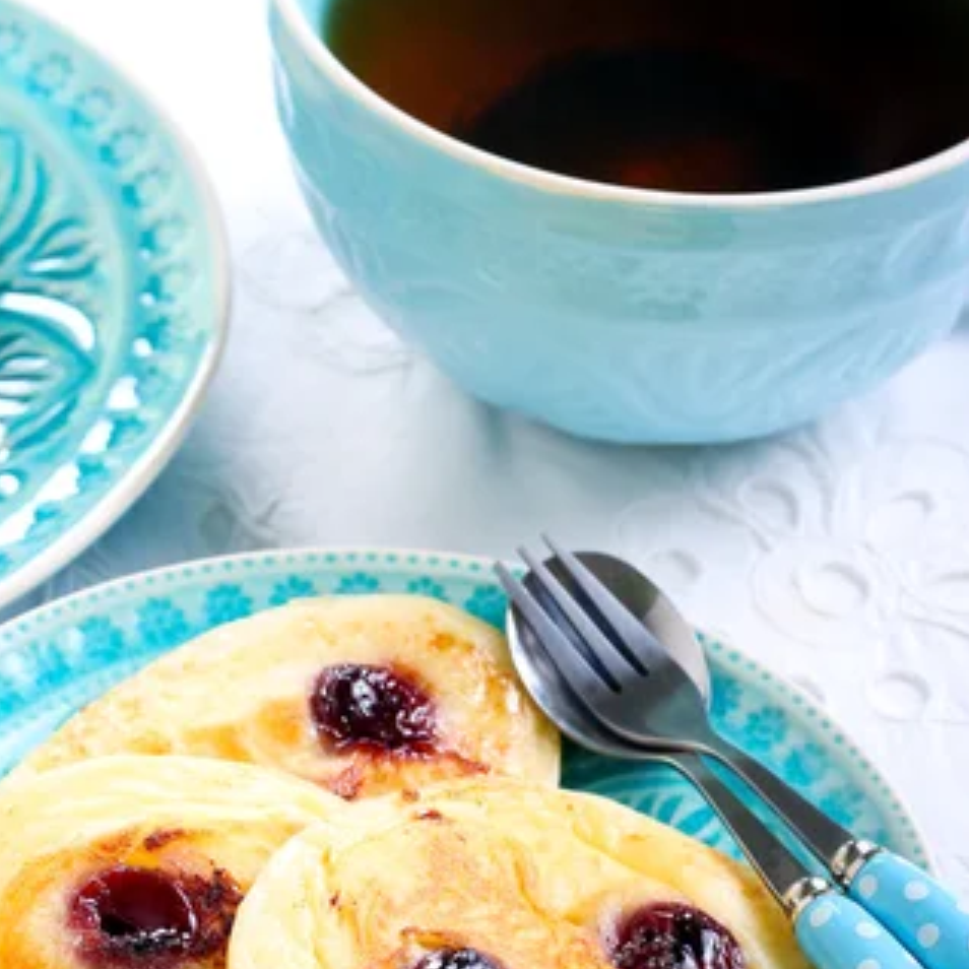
Prompt: open gripper how much for the fork tine at (580, 623)?
Response: 4 millimetres.

Prompt: Please tell me the depth of the fork tine at (580, 623) as seen from the camera.
Response: 579 millimetres.

